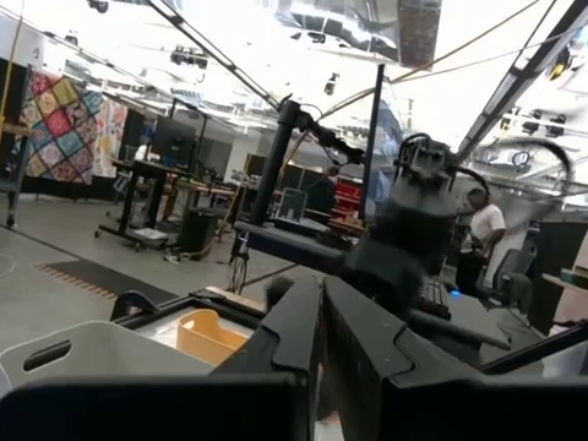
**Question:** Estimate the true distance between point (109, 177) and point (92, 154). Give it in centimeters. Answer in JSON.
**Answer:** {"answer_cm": 42.8}

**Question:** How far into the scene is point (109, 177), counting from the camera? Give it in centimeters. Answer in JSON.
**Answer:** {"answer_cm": 585.1}

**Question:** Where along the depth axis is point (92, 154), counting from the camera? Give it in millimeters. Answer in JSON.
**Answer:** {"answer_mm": 5543}

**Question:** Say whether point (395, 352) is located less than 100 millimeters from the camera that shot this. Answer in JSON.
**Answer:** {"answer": true}

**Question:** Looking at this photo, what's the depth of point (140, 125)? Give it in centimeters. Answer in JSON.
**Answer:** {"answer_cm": 543.0}

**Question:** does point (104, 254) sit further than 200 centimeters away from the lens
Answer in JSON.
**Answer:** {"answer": true}

